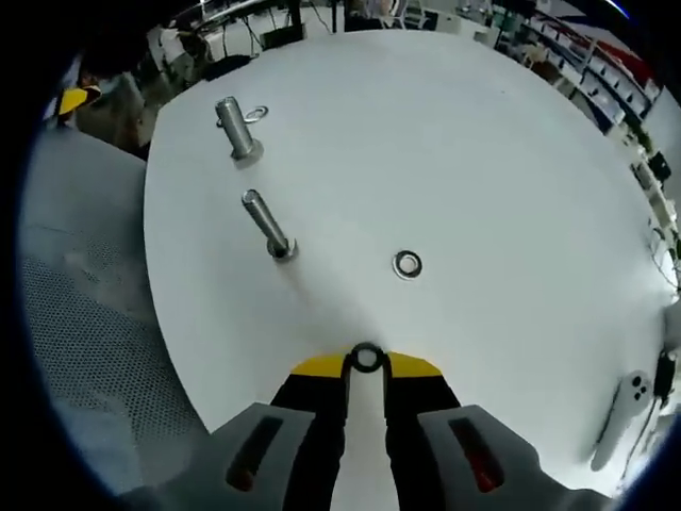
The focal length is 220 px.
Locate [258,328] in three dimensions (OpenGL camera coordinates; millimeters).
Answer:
(-63, -47, -131)

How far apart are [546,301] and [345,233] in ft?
0.577

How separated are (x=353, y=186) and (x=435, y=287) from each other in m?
0.098

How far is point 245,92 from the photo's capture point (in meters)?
0.253

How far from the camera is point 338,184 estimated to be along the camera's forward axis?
172 mm

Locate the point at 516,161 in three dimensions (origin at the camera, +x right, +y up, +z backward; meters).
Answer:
(0.185, 0.109, -0.194)

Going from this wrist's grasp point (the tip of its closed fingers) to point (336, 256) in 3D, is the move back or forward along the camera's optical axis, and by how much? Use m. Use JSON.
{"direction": "forward", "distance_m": 0.022}

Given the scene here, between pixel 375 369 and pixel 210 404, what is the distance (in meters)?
0.120

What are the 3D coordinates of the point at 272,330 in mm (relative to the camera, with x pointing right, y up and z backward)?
(-52, -47, -131)

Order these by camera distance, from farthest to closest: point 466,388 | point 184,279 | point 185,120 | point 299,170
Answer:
1. point 185,120
2. point 299,170
3. point 184,279
4. point 466,388

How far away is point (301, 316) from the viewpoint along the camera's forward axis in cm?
13.4

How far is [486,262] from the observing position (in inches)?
5.84

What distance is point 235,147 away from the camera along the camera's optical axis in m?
0.164

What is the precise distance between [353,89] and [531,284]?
296 millimetres

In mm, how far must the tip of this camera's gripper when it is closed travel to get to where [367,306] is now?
26

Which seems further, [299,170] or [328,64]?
[328,64]

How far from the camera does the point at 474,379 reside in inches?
4.62

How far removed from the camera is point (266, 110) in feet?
0.729

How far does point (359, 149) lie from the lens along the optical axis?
0.188 metres

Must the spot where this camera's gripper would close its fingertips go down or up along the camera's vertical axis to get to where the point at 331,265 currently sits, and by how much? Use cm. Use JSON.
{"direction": "up", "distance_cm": 4.9}

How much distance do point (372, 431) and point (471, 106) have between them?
374 millimetres

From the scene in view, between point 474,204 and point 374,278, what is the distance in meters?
0.107

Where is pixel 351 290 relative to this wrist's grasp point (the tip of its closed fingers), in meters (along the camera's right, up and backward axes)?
(-0.014, 0.034, -0.013)

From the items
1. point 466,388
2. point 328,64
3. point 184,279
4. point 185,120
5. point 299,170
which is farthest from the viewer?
point 328,64

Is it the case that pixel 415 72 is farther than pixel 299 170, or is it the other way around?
pixel 415 72

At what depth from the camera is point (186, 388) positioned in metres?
0.110

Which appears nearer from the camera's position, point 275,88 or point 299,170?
point 299,170
